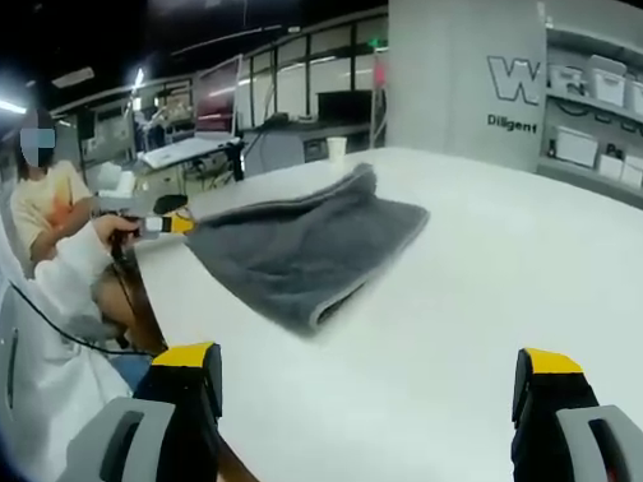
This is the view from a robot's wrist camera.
What is the distance between the camera and the surface at x=350, y=375? I need it in centimetres. No need to be exact. 21
What depth would a depth sensor at the camera report for the towel at x=301, y=244? I need it in centimetres. No need to be exact. 38
Tell me the distance from the viewpoint to the table at x=473, y=318. I need it in centimetres. No need to be exact. 25
Quick one: the surface at x=412, y=158 or the surface at x=282, y=31, which is farther out from the camera? surface at x=412, y=158
quick q: the surface at x=267, y=436 under 30 cm from the cam? yep
The surface at x=502, y=163 — depth? I need it in centimetres. No need to be exact. 218
